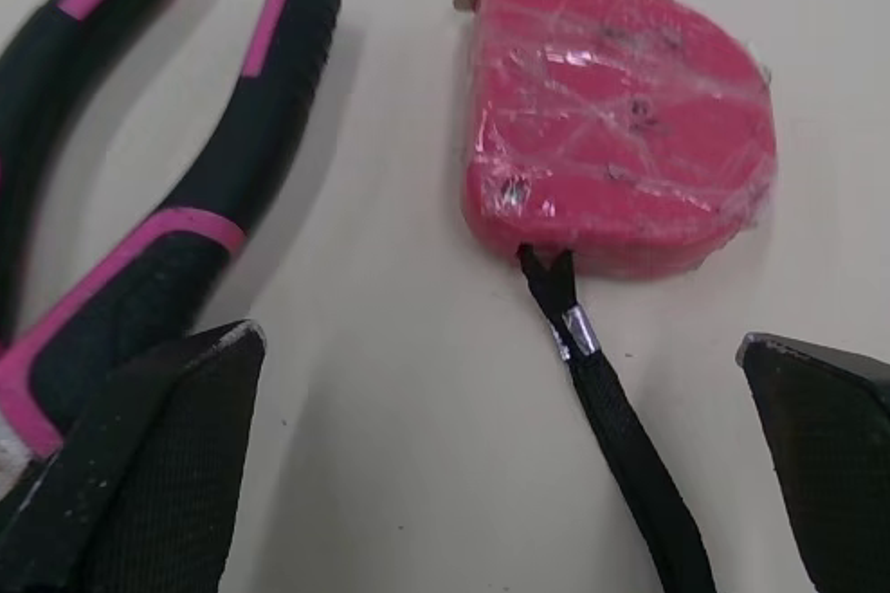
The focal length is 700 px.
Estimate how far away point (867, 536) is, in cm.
7.2
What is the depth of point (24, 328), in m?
0.112
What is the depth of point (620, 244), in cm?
12.2
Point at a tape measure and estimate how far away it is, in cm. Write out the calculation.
Position in the image: (626, 134)
Opposite edges: (469, 115), (773, 134)
Size in the image = √((773 − 469)² + (134 − 115)²) = 305 px
True size ≈ 5.7 cm
Distance from the camera = focal length × true size / size in the image = 700 × 5.7 / 305 = 13.1 cm
